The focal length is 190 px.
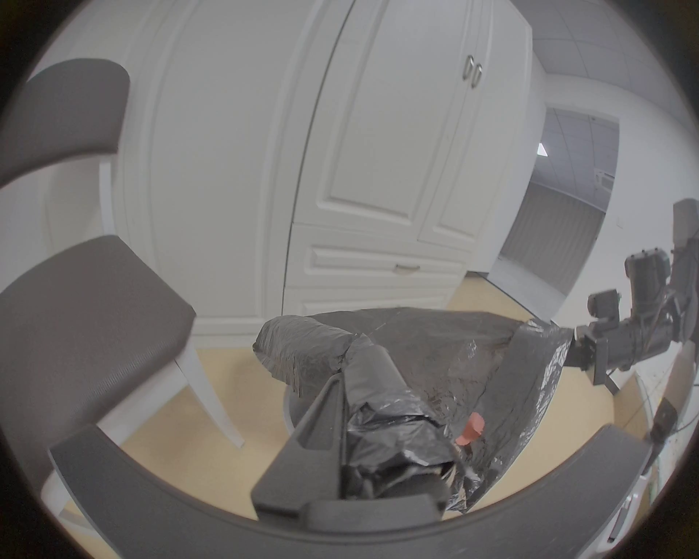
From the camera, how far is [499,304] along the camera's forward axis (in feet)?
5.002

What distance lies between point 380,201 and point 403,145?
0.157 metres

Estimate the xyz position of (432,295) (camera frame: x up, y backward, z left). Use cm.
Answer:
(-7.0, -80.3, -37.3)

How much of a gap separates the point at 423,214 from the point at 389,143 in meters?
0.238

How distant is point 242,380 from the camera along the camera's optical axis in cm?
47.9

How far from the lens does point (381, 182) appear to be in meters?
0.441

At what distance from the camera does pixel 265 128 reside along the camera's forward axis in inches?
11.33

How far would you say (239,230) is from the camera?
37.9cm

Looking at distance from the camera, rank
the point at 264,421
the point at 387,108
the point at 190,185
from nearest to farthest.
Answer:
the point at 190,185
the point at 387,108
the point at 264,421

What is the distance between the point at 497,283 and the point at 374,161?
255.0 centimetres

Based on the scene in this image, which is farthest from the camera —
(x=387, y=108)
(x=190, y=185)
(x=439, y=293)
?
(x=439, y=293)

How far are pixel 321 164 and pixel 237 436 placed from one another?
2.027 feet

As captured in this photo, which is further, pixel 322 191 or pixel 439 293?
pixel 439 293

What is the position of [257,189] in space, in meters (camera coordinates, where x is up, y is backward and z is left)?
(0.190, -0.348, 0.191)

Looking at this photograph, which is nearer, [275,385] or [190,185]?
[190,185]

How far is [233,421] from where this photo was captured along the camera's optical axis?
371 mm

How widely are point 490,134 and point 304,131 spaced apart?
64.0 cm

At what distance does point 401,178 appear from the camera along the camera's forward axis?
0.454m

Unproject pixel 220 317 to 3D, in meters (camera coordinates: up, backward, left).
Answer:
(-0.107, -0.473, 0.371)

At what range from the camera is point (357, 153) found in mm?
381

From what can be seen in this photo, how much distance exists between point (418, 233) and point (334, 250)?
0.282m

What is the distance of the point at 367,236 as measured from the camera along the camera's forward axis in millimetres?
513

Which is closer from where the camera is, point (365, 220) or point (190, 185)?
point (190, 185)
